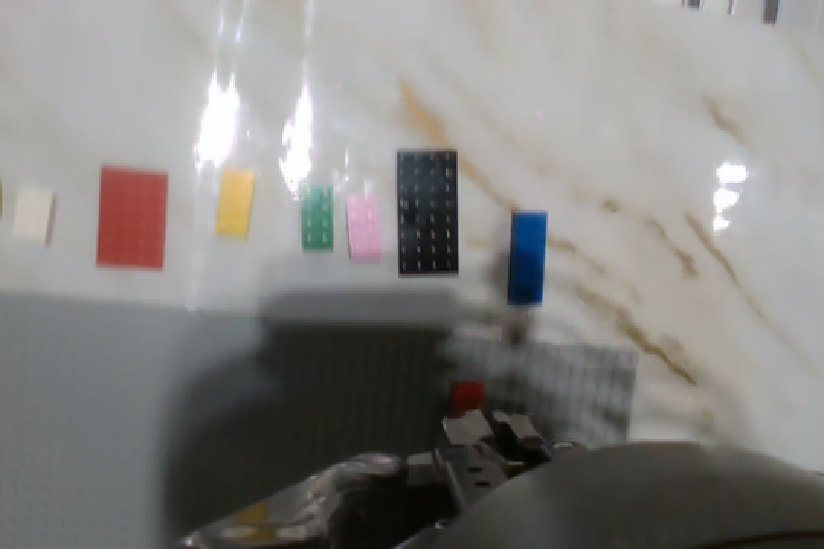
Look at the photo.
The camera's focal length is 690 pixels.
Q: The red block at [133, 188] width?
[a] 0.111 m [b] 0.059 m [c] 0.032 m
A: c
Q: Let me know the length of the red block at [133, 188].
[a] 0.030 m [b] 0.048 m [c] 0.076 m
A: b
Q: How far off is the red block at [133, 188] from whoever took this picture?
[a] 0.176 m [b] 0.346 m [c] 0.090 m [d] 0.046 m
A: b
